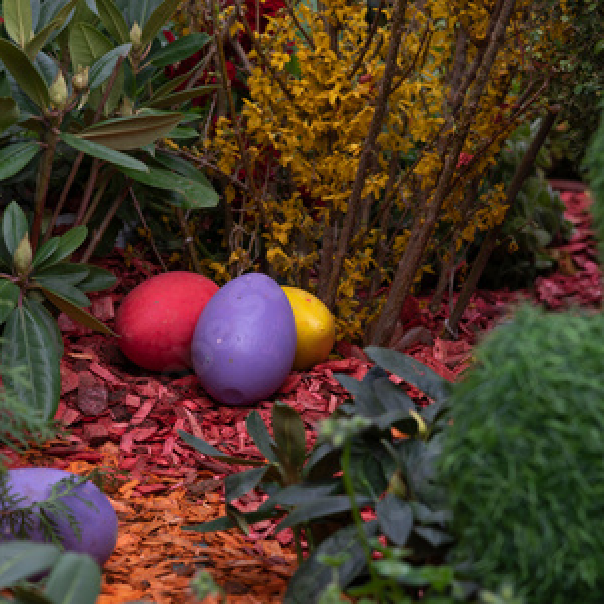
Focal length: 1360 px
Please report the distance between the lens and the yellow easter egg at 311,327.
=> Somewhere near 193.3 cm.
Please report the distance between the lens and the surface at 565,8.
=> Somewhere near 186.0 cm.
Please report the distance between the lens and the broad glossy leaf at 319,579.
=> Somewhere near 132.0 cm.
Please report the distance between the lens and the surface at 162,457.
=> Somewhere near 176.7 cm.
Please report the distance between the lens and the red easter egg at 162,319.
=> Somewhere near 190.6 cm.
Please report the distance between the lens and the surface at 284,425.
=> Somewhere near 143.4 cm.
